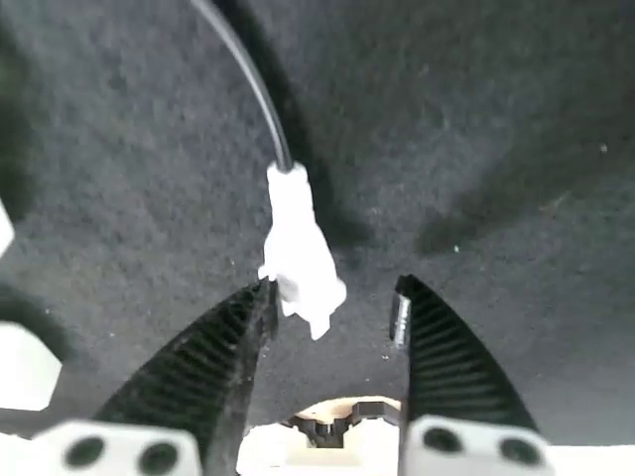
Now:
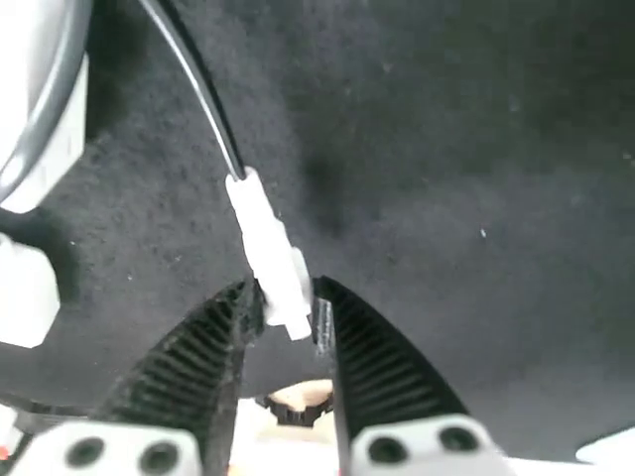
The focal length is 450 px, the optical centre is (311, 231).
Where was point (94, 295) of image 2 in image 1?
[89, 351]
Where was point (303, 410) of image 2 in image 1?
[331, 422]
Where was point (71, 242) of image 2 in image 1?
[46, 311]
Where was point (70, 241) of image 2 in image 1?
[45, 310]
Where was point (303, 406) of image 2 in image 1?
[331, 419]
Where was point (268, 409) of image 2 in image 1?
[294, 428]
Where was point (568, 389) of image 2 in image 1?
[611, 380]
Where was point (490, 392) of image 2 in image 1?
[525, 391]
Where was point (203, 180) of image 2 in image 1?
[148, 241]
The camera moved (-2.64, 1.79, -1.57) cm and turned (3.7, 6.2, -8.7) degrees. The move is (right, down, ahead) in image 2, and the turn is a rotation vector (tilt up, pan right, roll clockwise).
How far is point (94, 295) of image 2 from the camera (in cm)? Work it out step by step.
In image 1: (89, 351)
Lens distortion: small
Without the rotation = (89, 351) rotated by (-3.7, -6.2, 8.7) degrees = (0, 350)
Disparity in x = 0 − 94 = -94 px
Pixels from centre = 0 − 311 = -311 px
Depth = (focal length × move right − pixels from centre × move ahead) ÷ disparity = (450 × (-2.64) − (-311) × (-1.57)) ÷ (-94) = (-1188 − 488.27) ÷ (-94) = -1676.27 ÷ (-94) = 17.8 cm
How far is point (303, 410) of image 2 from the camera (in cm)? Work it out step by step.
In image 1: (331, 422)
Lens distortion: small
Without the rotation = (331, 422) rotated by (-3.7, -6.2, 8.7) degrees = (250, 455)
Disparity in x = 250 − 303 = -53 px
Pixels from centre = 250 − 311 = -61 px
Depth = (focal length × move right − pixels from centre × move ahead) ÷ disparity = (450 × (-2.64) − (-61) × (-1.57)) ÷ (-53) = (-1188 − 95.77) ÷ (-53) = -1283.77 ÷ (-53) = 24.2 cm
